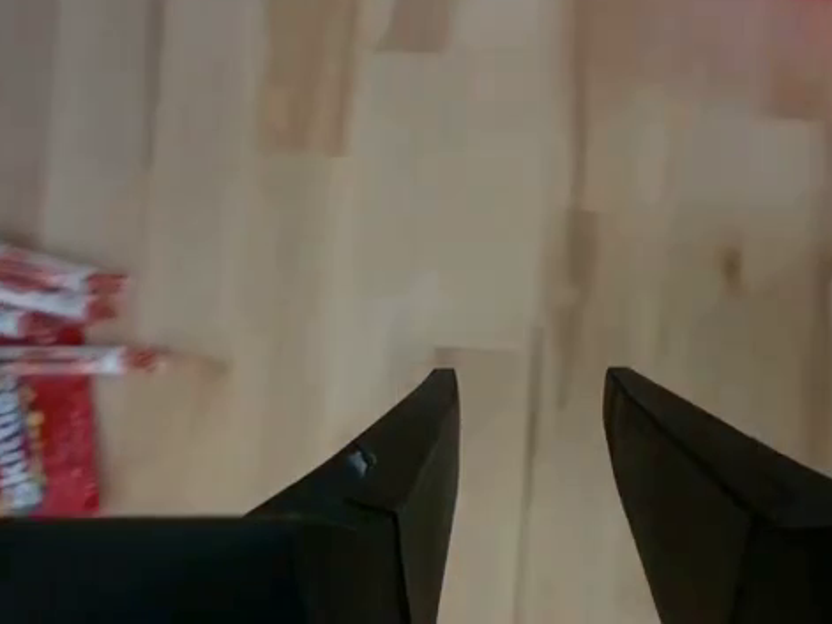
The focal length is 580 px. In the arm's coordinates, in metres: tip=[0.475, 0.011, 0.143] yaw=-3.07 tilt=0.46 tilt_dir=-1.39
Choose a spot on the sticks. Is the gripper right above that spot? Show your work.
Sticks: pixel (36, 322)
Where the gripper would land: (533, 377)
Error right in the image ≈ -0.213 m
Error up in the image ≈ 0.022 m
Image right, in the arm's axes = (cos(yaw), sin(yaw)) = (cos(-3.07), sin(-3.07)) = (-0.997, -0.072)
Image up, in the arm's axes = (-sin(yaw), cos(yaw)) = (0.072, -0.997)
Move = error right × image right + error up × image up = -0.213 × (-0.997, -0.072) + 0.022 × (0.072, -0.997) = (0.214, -0.007) m
New position = tip + move = (0.475, 0.011) + (0.214, -0.007) = (0.689, 0.004) m
Length of the move = √(0.214² + (-0.007)²) = 0.214 m
Lined up (within 0.02 m)? 0.214 ≥ 0.02, so no
